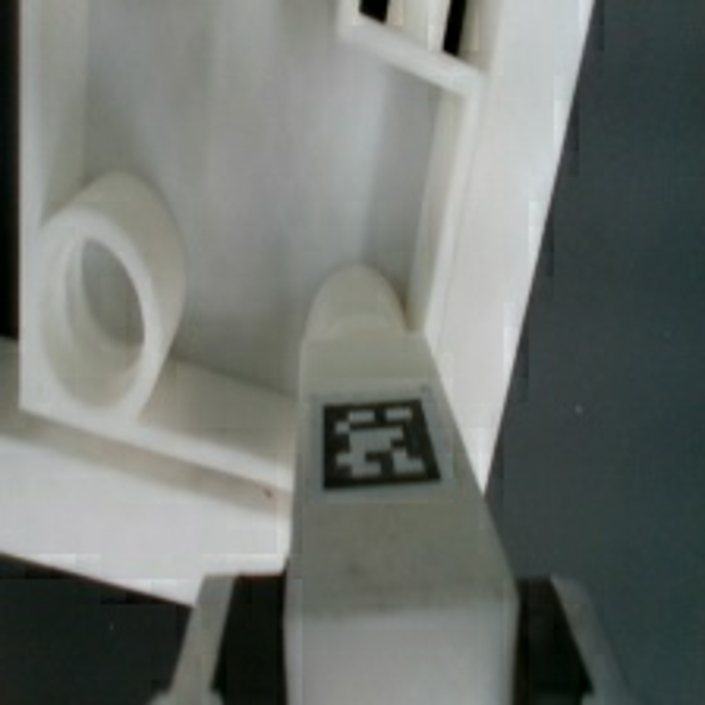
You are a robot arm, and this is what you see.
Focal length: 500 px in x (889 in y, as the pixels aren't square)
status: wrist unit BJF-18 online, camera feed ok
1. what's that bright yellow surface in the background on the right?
it's dark grey, not yellow
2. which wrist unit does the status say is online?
the status says wrist unit BJF-18 is online.
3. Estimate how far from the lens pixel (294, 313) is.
Roughly 15.4 centimetres.
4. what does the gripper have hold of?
it looks to be holding a white block-like piece with a black-and-white square marker on it.
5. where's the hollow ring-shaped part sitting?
it's in a corner of the white tray-like piece.
